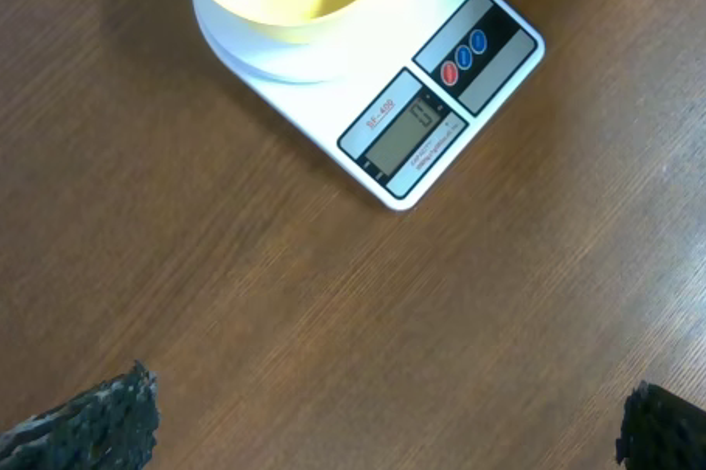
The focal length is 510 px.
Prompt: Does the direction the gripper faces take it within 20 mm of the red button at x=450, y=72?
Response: no

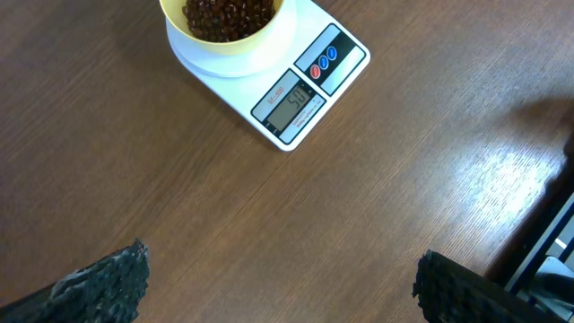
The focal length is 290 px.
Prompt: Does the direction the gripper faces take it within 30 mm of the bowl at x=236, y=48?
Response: no

